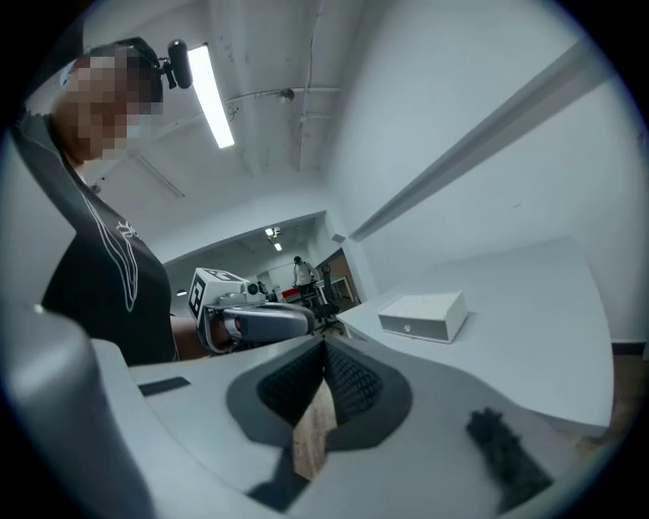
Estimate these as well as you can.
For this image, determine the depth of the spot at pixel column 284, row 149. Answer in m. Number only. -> 2.370
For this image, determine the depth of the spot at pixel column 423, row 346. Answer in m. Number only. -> 0.326
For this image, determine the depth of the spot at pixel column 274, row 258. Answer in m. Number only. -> 5.567
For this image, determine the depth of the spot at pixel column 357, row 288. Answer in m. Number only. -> 2.851
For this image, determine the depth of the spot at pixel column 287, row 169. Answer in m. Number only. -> 2.743
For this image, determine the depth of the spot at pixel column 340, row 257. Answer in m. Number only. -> 3.802
